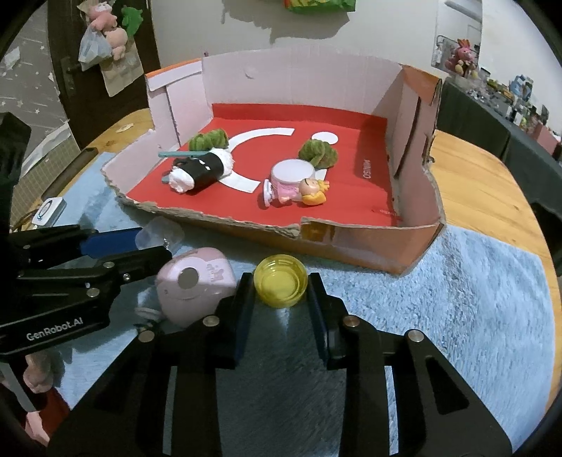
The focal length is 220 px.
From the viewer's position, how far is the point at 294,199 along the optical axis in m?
0.165

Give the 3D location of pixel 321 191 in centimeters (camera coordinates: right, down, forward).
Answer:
(3.2, -2.5, 16.0)

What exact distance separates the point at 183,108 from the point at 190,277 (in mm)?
241

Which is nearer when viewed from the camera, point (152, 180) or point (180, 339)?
point (180, 339)

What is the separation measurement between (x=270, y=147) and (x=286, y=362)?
8.44 inches

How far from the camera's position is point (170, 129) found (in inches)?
9.40

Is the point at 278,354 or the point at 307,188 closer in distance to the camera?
the point at 278,354

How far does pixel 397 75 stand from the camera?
0.183 m

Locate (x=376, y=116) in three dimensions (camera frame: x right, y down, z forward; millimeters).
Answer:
(124, -136, 232)

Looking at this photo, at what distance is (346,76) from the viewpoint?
0.211 m

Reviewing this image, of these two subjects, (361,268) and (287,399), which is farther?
(361,268)

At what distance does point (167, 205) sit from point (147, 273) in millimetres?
79

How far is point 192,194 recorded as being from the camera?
185 millimetres

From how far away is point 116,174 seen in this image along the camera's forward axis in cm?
17.5

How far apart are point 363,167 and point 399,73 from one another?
0.439 ft

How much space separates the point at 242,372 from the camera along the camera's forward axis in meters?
0.099

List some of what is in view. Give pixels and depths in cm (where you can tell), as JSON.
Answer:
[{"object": "wooden table", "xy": [485, 197]}, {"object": "small doll", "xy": [303, 187], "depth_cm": 16.0}, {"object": "yellow cap", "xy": [281, 290], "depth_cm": 11.7}, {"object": "blue rug", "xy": [457, 299], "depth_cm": 11.0}]

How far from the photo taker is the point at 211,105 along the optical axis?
0.292 meters
